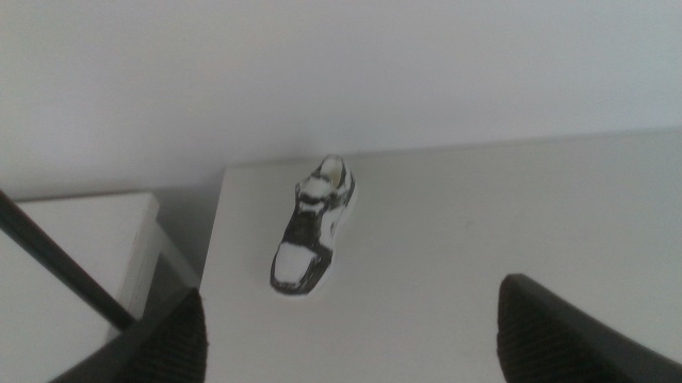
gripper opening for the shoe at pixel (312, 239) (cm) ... 4.8
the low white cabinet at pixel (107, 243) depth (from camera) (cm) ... 58.3
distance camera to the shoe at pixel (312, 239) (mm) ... 479
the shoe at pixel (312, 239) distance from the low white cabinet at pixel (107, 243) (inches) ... 10.8
